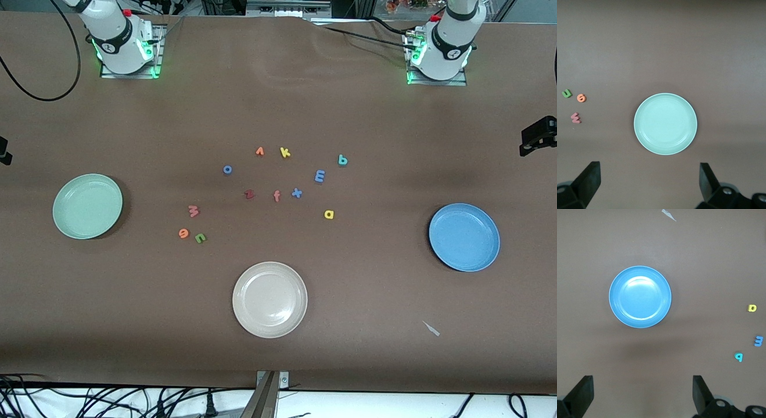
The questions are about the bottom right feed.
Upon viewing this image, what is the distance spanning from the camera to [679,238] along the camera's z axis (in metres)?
0.54

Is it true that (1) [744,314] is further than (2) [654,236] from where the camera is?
Yes

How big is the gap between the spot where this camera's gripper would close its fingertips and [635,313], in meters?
0.41

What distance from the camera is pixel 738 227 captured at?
54.2cm

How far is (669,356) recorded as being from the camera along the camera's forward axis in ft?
1.95

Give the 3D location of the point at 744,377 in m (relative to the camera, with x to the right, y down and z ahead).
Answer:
(0.305, 0.237, 0.629)

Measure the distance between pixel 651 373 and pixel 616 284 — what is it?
0.33m

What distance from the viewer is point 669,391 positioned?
0.62m

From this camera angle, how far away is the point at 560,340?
560 mm

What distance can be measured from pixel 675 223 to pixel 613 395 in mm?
628

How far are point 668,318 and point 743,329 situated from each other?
0.27 meters

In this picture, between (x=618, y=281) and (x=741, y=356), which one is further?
(x=741, y=356)

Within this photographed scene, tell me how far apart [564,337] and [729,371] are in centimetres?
59.7

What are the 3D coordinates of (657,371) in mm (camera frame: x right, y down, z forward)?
(-17, 208, 601)

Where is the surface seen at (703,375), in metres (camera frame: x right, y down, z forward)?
(0.152, 0.226, 0.616)

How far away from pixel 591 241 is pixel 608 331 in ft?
0.96

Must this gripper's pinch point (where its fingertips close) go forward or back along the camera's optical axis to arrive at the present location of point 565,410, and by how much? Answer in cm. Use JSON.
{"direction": "back", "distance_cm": 6.6}

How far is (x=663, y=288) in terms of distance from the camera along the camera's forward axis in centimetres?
54.6

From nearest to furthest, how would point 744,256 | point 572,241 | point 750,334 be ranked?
point 572,241, point 744,256, point 750,334

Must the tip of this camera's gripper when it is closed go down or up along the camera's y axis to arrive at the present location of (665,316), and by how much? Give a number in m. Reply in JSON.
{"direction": "up", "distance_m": 0.055}

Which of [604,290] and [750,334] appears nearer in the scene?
[604,290]

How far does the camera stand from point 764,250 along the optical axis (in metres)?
0.56

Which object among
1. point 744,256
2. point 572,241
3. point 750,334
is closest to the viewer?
point 572,241

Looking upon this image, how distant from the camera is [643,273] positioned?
1.767 ft

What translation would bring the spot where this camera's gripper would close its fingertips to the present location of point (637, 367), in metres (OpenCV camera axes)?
(-0.069, 0.129, 0.431)

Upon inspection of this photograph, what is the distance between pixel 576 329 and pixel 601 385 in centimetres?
22.1

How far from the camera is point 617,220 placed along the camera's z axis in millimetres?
514
